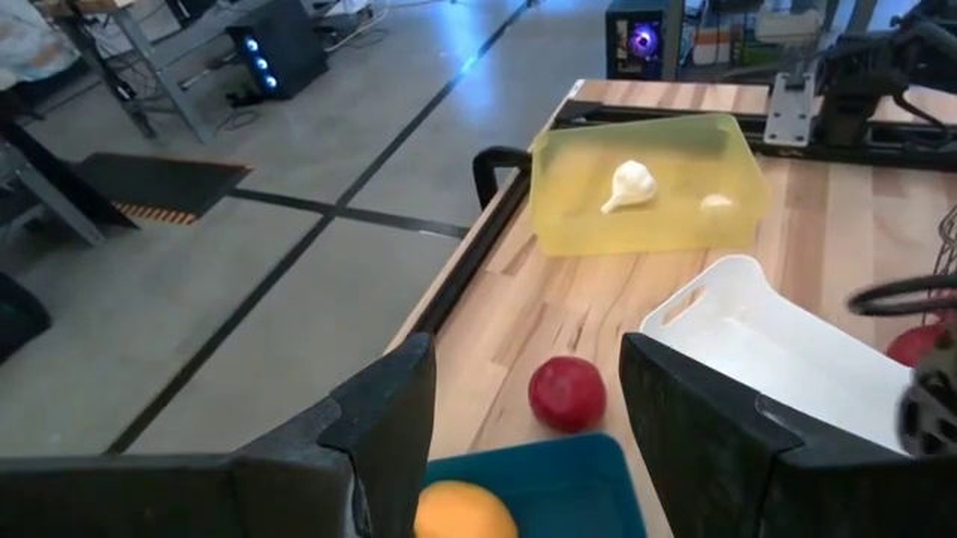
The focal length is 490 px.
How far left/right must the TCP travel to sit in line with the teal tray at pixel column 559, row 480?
0.052 m right

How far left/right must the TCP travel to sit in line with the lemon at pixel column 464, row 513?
0.024 m left

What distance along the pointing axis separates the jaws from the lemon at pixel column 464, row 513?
around 0.173 m

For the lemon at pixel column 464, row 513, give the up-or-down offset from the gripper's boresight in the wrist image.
0.227 m down

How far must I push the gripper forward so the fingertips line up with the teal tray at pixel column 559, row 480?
around 0.218 m

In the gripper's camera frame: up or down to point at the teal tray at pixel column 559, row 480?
down

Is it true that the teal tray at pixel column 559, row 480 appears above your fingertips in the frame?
no

